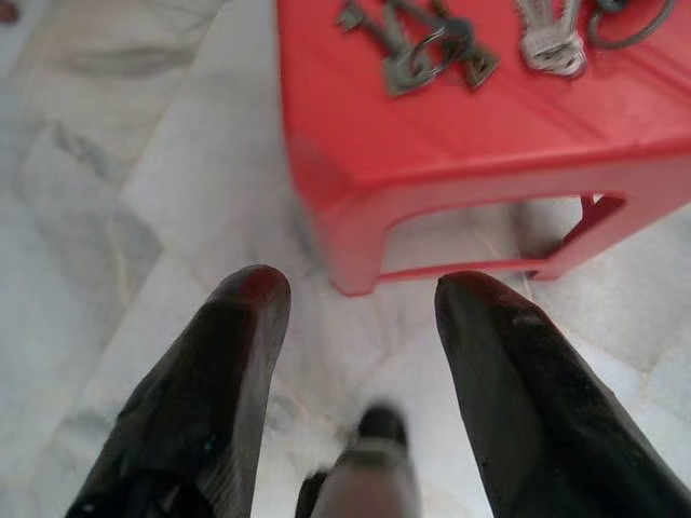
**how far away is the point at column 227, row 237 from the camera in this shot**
approximately 69.5 centimeters

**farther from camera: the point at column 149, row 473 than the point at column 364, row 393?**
no

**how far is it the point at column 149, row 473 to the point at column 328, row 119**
approximately 18.6 centimeters

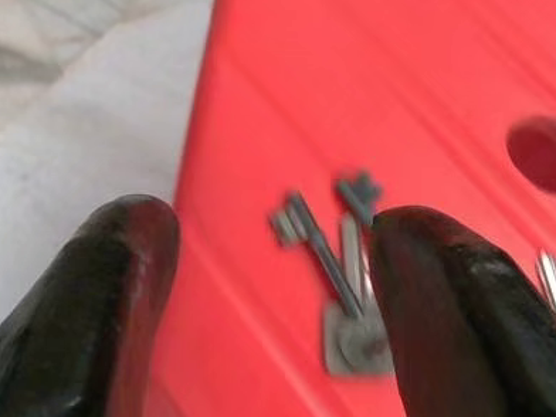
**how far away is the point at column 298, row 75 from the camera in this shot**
approximately 21.2 centimeters

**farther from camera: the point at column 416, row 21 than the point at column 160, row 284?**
yes

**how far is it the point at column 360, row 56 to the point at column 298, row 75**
approximately 2.5 centimeters

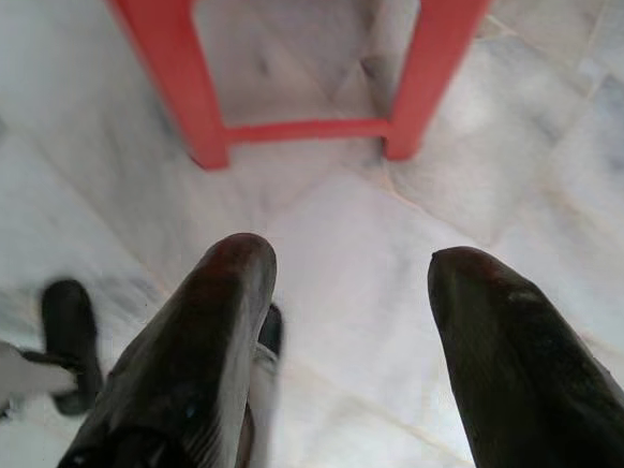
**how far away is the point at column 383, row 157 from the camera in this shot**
approximately 64.5 centimeters

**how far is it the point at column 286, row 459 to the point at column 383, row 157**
approximately 46.4 centimeters

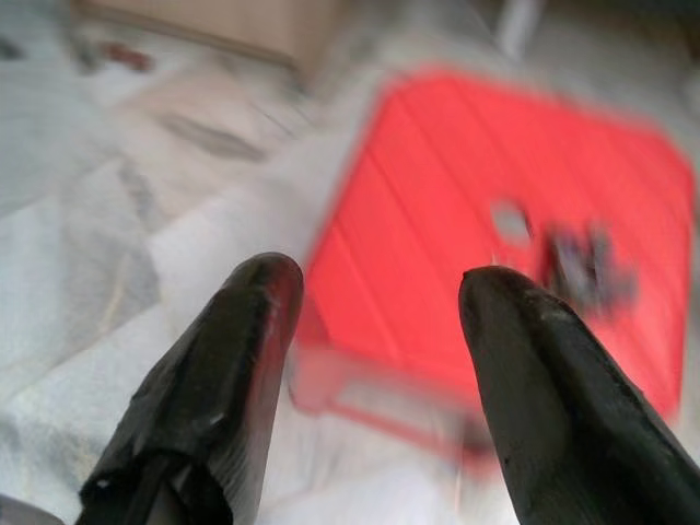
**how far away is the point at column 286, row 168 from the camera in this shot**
approximately 86.5 centimeters

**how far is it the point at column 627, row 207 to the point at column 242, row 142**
approximately 72.6 centimeters

